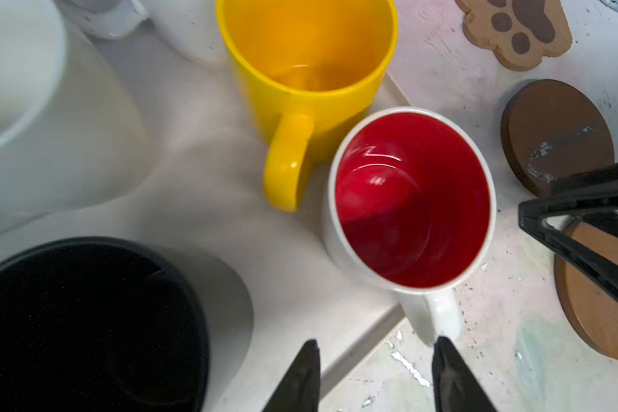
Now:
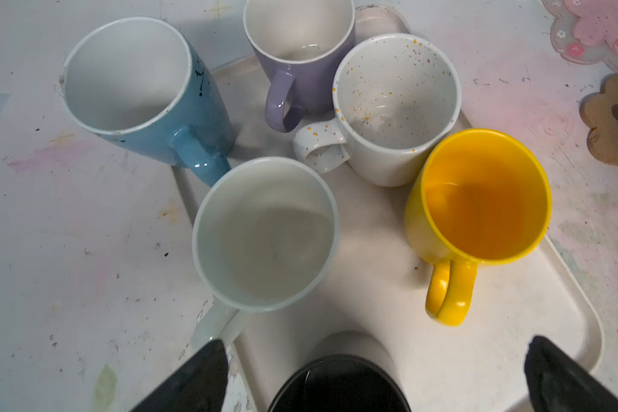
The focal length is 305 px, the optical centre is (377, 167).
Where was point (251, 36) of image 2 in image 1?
out of view
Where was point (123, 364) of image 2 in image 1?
out of view
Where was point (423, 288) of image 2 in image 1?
hidden
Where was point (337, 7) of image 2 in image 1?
out of view
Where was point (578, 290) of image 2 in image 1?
hidden
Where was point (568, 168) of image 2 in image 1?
[444, 53]
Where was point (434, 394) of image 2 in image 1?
[299, 313]
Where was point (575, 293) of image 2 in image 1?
hidden
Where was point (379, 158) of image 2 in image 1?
out of view
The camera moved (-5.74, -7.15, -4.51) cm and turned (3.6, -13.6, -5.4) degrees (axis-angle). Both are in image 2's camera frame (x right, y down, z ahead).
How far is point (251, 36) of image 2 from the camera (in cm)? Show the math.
Same point in image 1: out of view, so can't triangulate
Depth by eye ≈ 23.5 cm
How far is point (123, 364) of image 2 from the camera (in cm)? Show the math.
Same point in image 1: out of view, so can't triangulate
Depth by eye ≈ 24.3 cm
